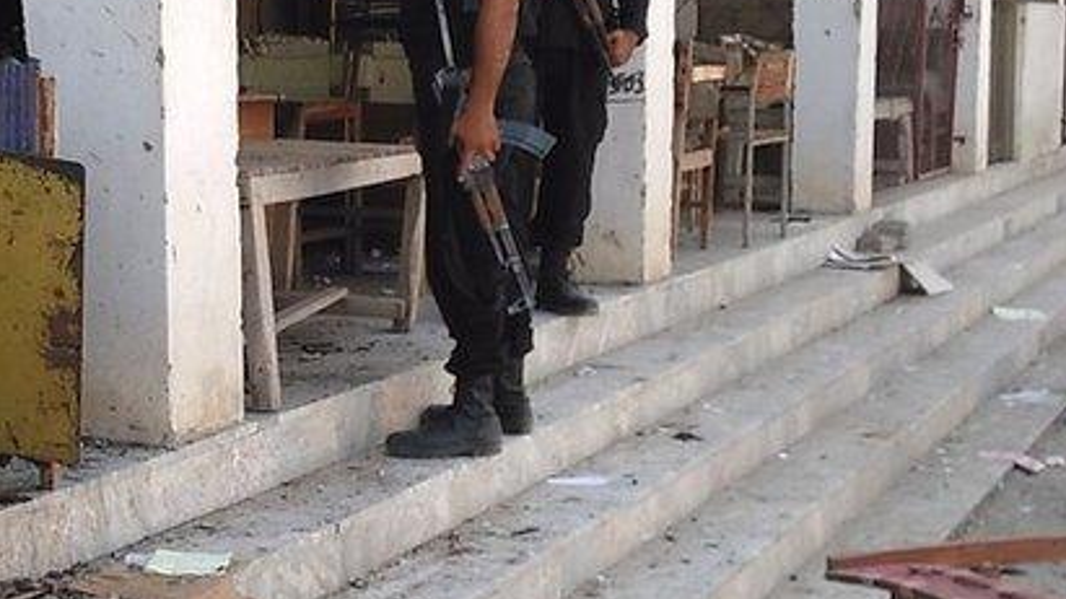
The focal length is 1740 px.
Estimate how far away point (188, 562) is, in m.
3.758
